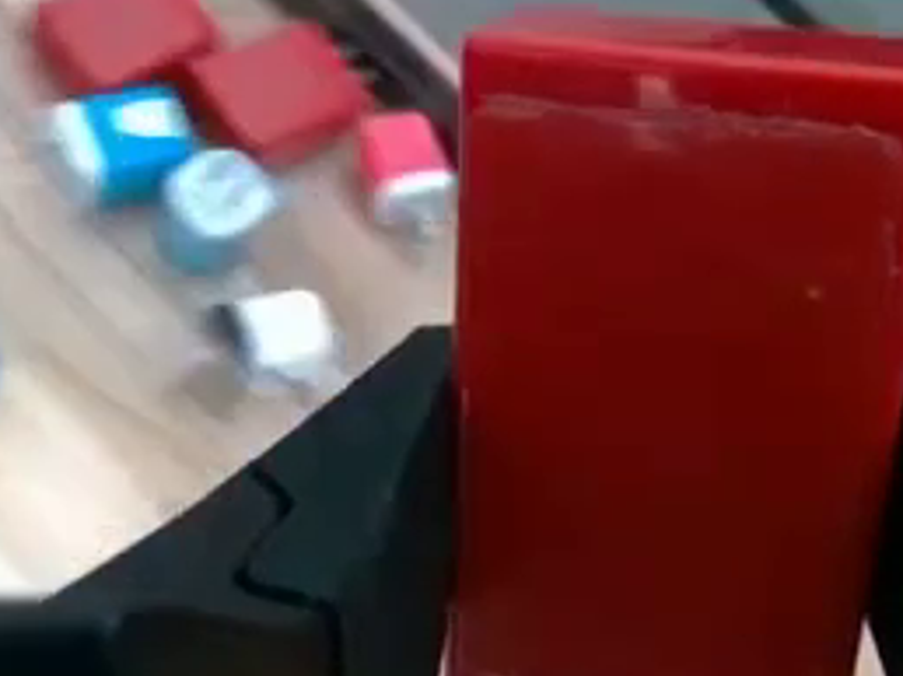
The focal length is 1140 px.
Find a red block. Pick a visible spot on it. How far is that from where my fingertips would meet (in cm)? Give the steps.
Where the fingertips would meet: pixel (656, 378), depth ~ 10.9 cm
Red block: pixel (701, 159), depth ~ 8.2 cm
Forward = object depth - fingertip depth = 8.2 - 10.9 = -2.7 cm
Right of the fingertips ~ 0.1 cm
Down from the fingertips ~ -2.0 cm
Distance = sqrt(forward**2 + right**2 + down**2) = sqrt((-2.7)**2 + 0.1**2 + (-2.0)**2) = 3.4 cm
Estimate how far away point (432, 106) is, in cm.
48.4
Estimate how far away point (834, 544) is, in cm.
8.8
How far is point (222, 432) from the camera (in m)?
0.395
